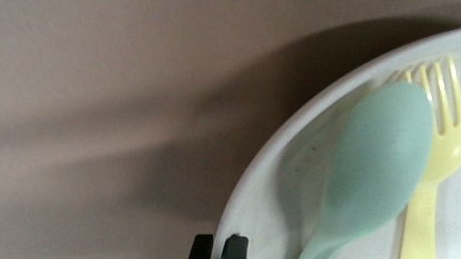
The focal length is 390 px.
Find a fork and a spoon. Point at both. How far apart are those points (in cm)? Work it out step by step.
Fork: at (450, 142), depth ~ 15.1 cm
Spoon: at (383, 146), depth ~ 14.2 cm
Offset across the image ~ 3.0 cm
Depth offset = 15.1 - 14.2 = 0.9 cm
Straight-line distance = sqrt(offset across the image**2 + depth offset**2) = sqrt(3.0**2 + 0.9**2) = 3.1 cm
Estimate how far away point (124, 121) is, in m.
0.14
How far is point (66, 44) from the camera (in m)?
0.12
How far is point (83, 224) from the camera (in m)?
0.16
